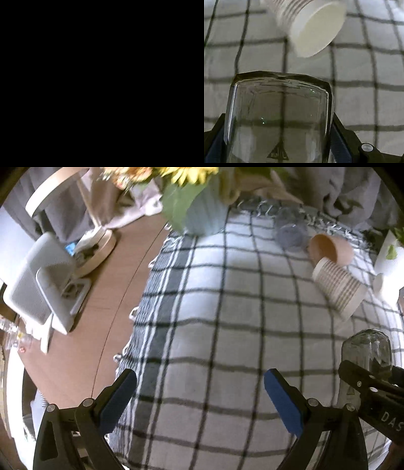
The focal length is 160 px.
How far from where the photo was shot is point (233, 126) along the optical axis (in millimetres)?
89

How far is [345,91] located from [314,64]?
0.051 m

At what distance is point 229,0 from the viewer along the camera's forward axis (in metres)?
0.228

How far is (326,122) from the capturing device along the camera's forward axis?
103 millimetres

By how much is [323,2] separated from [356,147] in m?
0.127

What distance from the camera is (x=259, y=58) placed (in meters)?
0.203

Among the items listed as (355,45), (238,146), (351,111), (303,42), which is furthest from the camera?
(355,45)

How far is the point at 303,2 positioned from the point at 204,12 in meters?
0.190

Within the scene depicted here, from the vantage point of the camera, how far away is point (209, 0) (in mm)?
229

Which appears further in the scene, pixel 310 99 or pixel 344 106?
pixel 344 106

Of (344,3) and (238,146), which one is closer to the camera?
(238,146)

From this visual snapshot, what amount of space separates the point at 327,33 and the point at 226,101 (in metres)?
0.151

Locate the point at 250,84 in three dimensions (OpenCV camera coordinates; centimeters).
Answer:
(-3.4, 0.2, 9.9)

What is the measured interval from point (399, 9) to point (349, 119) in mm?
211

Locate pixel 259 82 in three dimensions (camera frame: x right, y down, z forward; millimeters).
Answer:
(-28, 1, 99)

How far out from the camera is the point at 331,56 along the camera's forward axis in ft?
0.672

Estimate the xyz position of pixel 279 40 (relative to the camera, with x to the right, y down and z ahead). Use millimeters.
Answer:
(-32, -55, 209)

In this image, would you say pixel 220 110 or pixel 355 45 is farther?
pixel 355 45

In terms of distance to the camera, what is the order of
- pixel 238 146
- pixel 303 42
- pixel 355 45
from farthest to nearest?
pixel 355 45, pixel 303 42, pixel 238 146

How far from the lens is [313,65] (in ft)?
0.661

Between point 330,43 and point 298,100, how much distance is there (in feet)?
0.431

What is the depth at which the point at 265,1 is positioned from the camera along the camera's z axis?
18.4 centimetres

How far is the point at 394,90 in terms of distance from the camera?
197 mm
